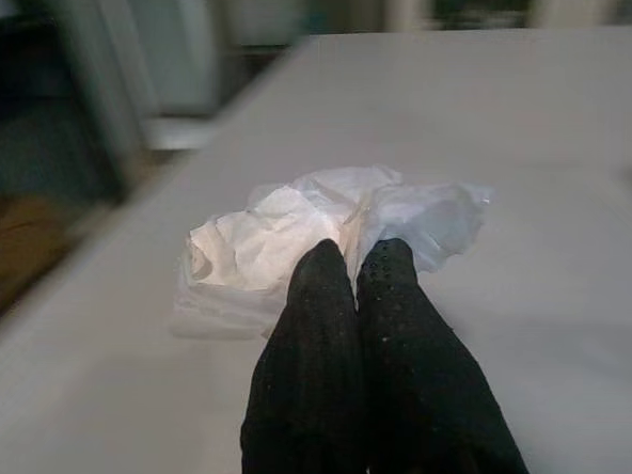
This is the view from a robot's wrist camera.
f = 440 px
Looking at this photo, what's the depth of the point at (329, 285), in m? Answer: Roughly 0.074 metres from the viewpoint.
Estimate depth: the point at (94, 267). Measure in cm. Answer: 28.1 centimetres.
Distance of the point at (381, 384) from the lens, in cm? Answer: Looks like 6.1 centimetres.
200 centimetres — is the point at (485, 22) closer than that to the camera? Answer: yes
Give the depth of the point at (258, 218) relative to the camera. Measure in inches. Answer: 4.9 inches, roughly.
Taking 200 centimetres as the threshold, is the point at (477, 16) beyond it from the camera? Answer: no
